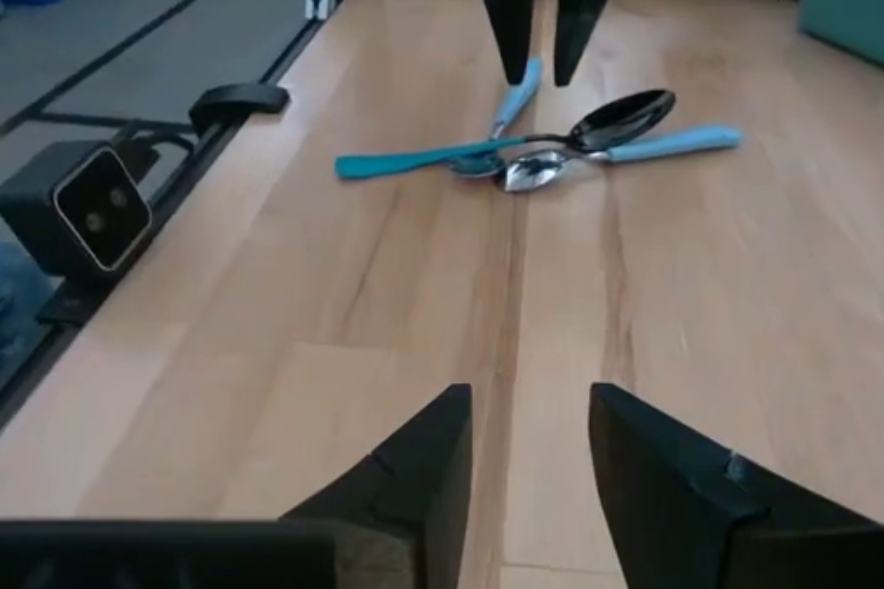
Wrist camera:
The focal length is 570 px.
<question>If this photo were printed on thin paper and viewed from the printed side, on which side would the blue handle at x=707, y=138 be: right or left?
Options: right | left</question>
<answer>right</answer>
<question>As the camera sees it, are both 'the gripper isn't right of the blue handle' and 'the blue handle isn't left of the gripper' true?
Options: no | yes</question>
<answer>yes</answer>
